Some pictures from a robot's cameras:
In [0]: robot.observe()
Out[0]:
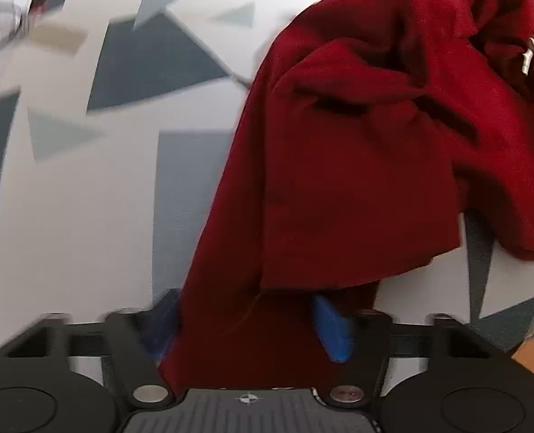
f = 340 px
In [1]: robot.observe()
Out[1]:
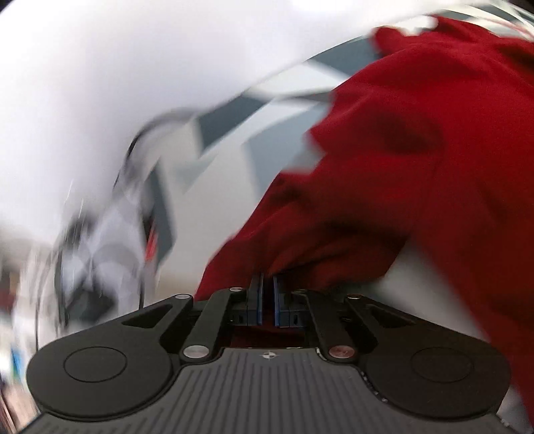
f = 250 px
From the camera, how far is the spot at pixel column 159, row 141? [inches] approximately 11.7 inches
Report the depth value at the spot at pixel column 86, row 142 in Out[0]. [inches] approximately 7.7 inches
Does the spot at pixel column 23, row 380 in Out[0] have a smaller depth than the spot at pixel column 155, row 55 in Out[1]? yes
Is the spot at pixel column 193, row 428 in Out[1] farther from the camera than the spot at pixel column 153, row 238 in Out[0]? no
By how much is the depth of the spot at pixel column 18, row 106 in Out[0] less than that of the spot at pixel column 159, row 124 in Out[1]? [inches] 4.4 inches
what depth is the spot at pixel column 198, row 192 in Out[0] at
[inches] approximately 7.5 inches
